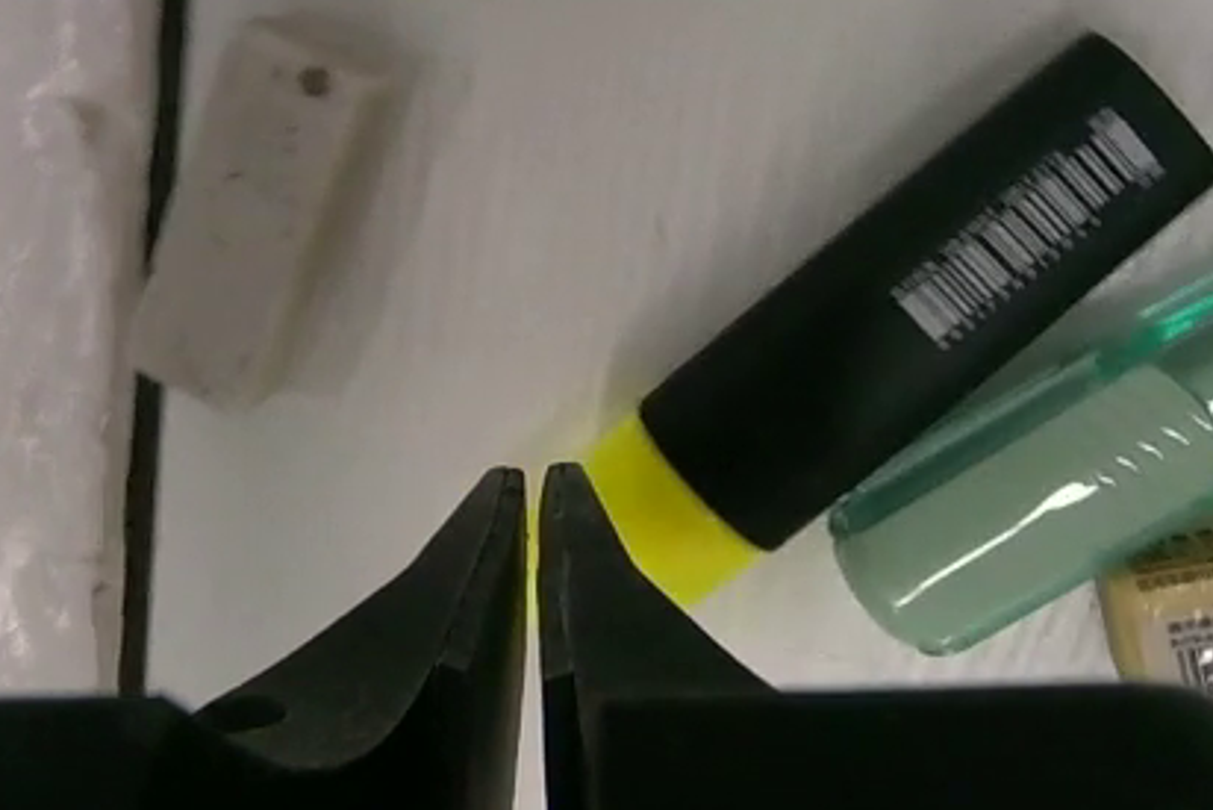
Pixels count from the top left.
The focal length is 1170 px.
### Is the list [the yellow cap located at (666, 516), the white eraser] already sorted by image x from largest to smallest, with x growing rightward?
yes

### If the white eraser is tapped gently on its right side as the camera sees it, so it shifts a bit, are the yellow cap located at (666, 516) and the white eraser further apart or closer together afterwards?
further apart

